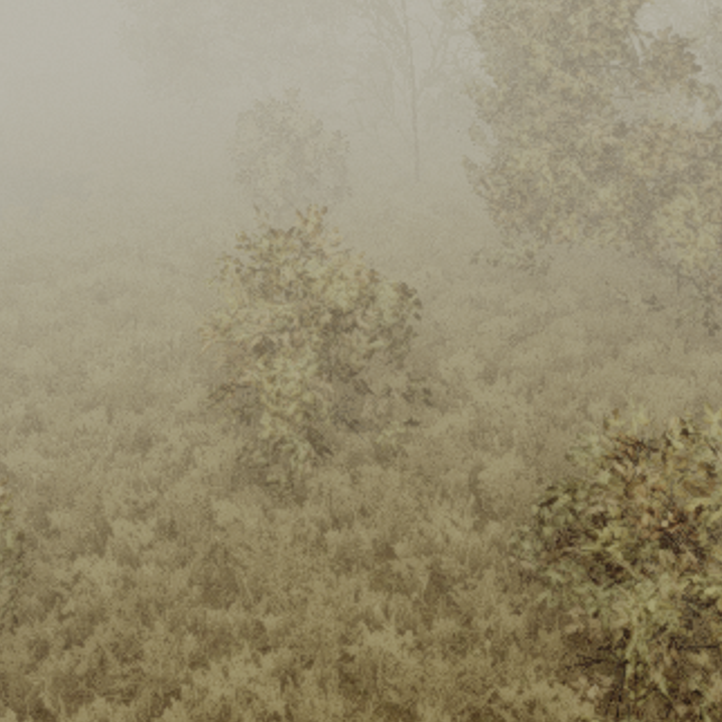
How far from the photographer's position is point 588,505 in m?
5.15

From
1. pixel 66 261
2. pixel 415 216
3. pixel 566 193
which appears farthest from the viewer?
pixel 415 216

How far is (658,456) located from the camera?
495cm

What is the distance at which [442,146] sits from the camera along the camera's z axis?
857 inches

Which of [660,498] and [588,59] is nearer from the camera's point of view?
[660,498]

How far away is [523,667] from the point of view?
5156 millimetres

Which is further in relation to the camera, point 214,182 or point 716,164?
point 214,182

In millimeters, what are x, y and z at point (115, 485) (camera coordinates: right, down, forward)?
(-2428, 1160, 7476)

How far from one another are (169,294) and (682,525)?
9037 millimetres

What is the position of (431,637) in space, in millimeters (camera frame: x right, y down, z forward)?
(553, 2064, 5976)

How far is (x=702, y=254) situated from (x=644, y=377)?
1893 millimetres

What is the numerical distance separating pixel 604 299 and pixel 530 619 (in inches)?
247

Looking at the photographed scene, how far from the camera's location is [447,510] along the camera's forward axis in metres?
7.25

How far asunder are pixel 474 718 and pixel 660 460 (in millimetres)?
2292

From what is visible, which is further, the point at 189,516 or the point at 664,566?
the point at 189,516

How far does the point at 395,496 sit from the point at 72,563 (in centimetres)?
296

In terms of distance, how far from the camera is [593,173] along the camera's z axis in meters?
10.2

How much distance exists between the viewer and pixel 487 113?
463 inches

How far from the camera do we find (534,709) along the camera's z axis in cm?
509

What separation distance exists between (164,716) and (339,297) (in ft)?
12.3

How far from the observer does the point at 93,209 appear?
17.0 metres

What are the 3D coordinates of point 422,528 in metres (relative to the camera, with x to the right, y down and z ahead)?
(0.57, 1.45, 6.90)

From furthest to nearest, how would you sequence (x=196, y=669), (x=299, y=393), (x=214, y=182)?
1. (x=214, y=182)
2. (x=299, y=393)
3. (x=196, y=669)
